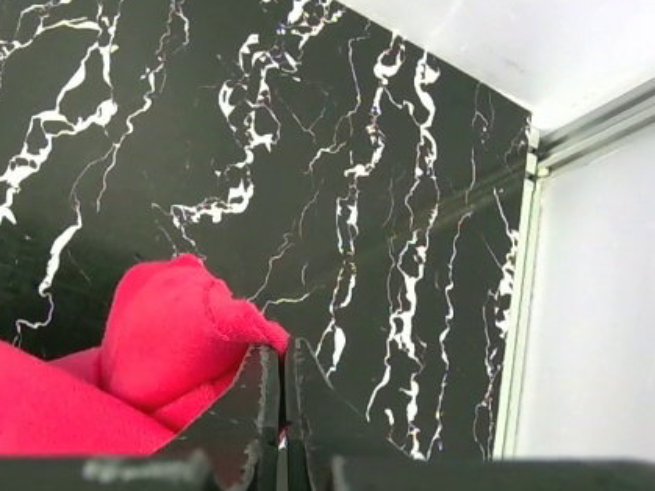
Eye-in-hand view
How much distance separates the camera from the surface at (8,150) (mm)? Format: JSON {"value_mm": 369}
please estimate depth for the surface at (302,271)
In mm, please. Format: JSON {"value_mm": 442}
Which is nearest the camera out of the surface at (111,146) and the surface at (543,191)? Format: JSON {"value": "surface at (111,146)"}
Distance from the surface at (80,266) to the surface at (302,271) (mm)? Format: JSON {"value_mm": 153}
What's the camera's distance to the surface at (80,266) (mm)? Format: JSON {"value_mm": 370}
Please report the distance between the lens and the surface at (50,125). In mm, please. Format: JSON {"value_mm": 385}
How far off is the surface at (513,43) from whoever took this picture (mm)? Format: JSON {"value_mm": 532}
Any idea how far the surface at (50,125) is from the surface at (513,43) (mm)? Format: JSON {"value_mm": 376}
